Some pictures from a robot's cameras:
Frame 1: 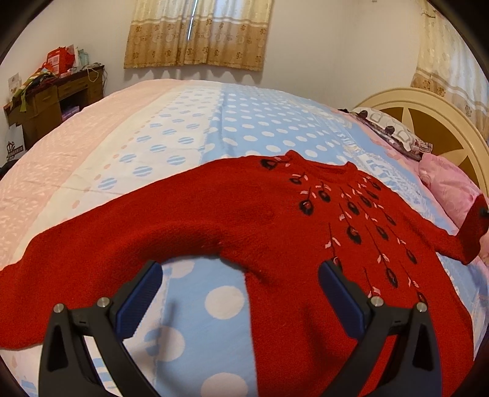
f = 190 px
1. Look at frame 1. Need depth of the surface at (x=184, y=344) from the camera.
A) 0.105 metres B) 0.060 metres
A) 0.105 metres
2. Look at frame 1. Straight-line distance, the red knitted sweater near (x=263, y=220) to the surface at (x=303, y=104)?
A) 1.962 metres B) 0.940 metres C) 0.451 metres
B) 0.940 metres
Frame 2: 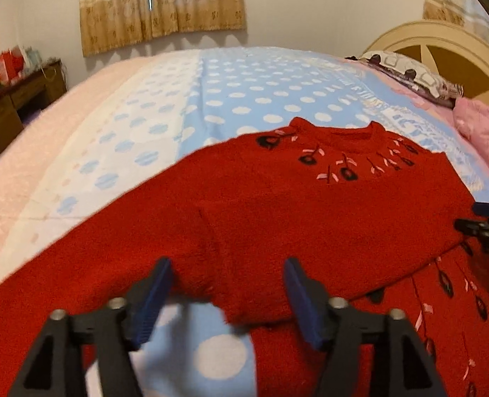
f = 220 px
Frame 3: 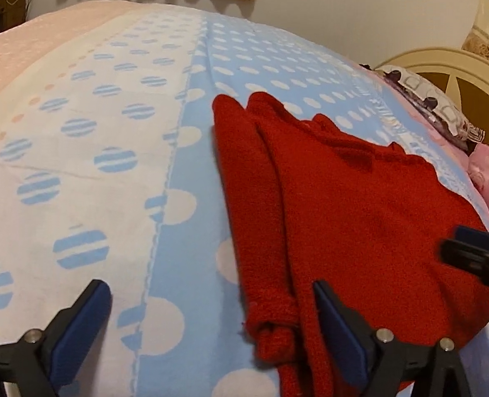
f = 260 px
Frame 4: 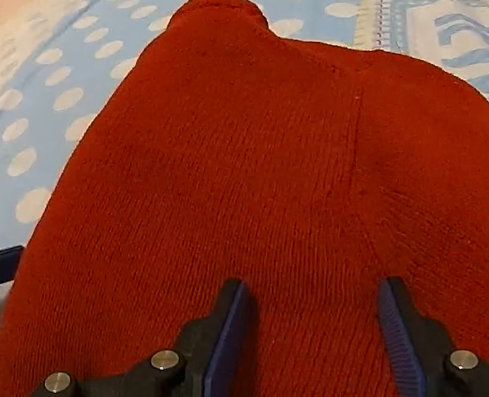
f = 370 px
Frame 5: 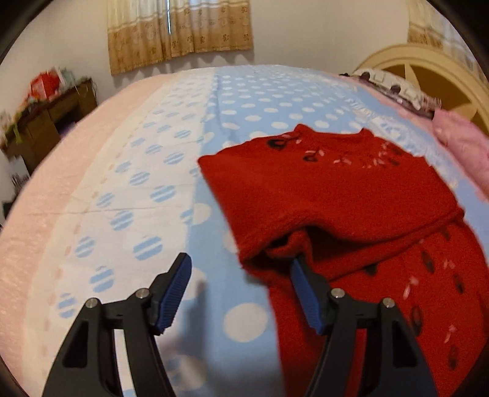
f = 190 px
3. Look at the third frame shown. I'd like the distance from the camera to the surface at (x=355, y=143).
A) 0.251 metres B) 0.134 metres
A) 0.251 metres
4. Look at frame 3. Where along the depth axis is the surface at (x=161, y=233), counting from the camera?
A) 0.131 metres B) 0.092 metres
A) 0.131 metres
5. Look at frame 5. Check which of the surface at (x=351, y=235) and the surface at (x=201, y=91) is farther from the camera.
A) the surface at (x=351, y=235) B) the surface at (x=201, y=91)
B) the surface at (x=201, y=91)
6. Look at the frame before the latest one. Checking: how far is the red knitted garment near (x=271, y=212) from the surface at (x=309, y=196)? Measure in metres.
0.015 metres
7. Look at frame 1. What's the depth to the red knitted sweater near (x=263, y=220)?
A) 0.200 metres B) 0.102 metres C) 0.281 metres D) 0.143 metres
A) 0.200 metres
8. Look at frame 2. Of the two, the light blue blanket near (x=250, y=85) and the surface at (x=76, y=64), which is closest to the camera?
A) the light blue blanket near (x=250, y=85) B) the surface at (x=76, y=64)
A) the light blue blanket near (x=250, y=85)
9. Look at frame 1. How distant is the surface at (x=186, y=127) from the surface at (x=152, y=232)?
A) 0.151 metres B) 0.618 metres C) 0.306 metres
C) 0.306 metres
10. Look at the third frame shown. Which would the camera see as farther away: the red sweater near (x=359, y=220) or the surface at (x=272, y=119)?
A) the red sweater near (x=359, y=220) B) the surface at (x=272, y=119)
B) the surface at (x=272, y=119)
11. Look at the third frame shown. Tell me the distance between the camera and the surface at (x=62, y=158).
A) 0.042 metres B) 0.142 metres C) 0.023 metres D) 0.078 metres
B) 0.142 metres
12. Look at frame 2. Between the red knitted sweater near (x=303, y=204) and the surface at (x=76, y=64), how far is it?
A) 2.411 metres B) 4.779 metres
A) 2.411 metres
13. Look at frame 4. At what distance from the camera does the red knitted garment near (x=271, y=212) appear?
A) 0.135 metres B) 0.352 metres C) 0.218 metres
A) 0.135 metres
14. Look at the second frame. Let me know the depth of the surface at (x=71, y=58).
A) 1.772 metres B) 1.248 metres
B) 1.248 metres
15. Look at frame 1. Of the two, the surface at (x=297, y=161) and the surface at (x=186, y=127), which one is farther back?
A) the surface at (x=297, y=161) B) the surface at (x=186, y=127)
B) the surface at (x=186, y=127)
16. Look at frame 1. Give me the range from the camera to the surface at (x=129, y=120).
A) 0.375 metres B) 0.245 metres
A) 0.375 metres
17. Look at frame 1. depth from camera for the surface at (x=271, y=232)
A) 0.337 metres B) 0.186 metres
B) 0.186 metres
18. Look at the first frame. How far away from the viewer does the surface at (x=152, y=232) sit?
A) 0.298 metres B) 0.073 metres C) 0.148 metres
C) 0.148 metres
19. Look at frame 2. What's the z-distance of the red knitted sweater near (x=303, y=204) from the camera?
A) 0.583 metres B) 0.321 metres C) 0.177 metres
C) 0.177 metres
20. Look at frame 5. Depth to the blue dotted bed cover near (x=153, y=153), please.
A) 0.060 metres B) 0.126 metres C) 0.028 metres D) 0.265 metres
D) 0.265 metres
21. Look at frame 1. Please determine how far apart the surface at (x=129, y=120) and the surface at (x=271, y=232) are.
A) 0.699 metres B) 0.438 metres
B) 0.438 metres
